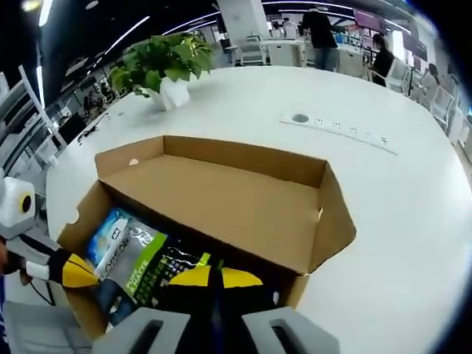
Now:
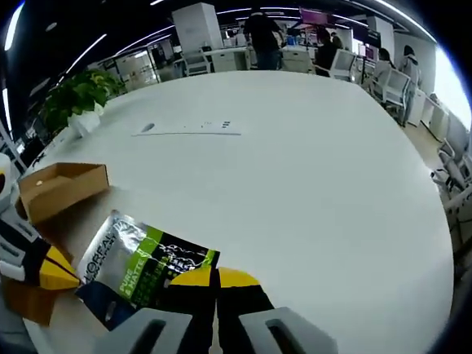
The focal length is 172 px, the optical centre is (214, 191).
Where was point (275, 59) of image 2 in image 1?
[334, 59]
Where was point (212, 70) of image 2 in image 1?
[267, 61]
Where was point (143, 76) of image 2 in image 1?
hidden
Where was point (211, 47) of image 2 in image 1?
[260, 37]
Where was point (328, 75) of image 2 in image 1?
[385, 83]
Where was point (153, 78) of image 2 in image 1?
hidden
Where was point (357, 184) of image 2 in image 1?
out of view
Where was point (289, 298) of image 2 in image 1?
out of view
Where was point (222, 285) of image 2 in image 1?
on the gripper
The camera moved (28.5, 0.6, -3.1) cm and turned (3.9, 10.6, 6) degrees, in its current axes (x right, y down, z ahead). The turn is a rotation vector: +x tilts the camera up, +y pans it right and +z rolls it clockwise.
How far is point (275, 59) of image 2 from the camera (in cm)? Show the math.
In image 1: (334, 59)
Lens distortion: too large to triangulate
Estimated depth ~ 179.9 cm
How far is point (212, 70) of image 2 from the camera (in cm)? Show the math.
In image 1: (267, 61)
Lens distortion: too large to triangulate
Estimated depth ~ 253.1 cm
